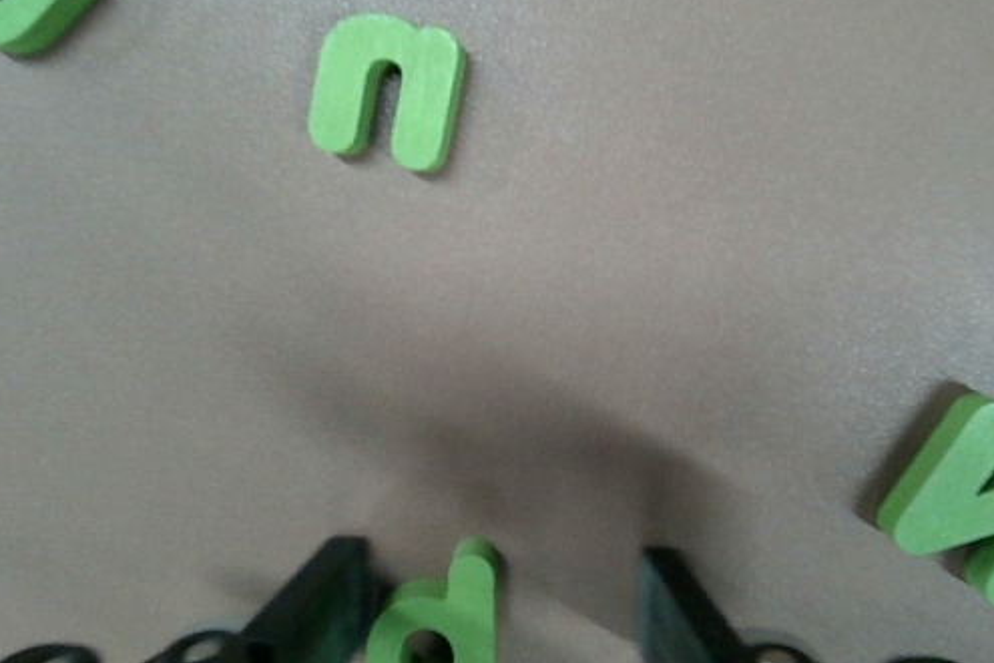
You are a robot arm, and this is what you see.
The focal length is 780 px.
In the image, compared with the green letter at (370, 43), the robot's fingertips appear lower.
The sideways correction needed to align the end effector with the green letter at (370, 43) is 2 centimetres to the left.
